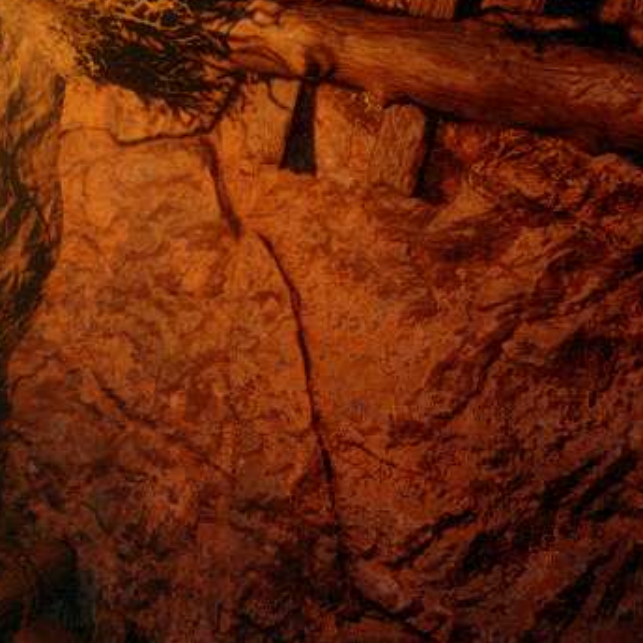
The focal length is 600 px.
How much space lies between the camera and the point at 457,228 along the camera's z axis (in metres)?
2.72

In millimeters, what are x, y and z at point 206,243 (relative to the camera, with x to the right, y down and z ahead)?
(-691, -482, 3530)

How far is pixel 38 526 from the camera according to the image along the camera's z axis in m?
4.48

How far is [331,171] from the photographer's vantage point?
294 cm

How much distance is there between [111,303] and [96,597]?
1983mm

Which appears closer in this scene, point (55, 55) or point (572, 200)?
point (572, 200)

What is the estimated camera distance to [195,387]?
12.0ft

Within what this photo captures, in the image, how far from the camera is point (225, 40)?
2.54 m

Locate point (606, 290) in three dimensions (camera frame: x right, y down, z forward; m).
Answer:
(1.20, -0.15, 2.59)

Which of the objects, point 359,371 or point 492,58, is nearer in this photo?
point 492,58

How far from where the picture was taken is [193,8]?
2606 millimetres

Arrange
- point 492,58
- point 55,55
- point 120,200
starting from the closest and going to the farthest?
point 492,58
point 55,55
point 120,200

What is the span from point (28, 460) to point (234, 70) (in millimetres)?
3201

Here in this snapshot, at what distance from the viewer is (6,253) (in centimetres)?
356

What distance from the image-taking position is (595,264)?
2.55 m

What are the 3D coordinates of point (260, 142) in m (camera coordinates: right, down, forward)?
(-0.31, -0.90, 2.88)

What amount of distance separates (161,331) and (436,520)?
1861 mm

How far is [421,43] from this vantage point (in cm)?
210

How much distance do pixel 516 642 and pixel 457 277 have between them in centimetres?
167

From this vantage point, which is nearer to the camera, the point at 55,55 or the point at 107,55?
the point at 55,55

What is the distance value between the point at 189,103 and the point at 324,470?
2.14m

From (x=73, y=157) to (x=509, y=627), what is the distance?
3.47 m

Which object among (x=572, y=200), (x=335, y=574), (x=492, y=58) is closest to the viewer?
(x=492, y=58)
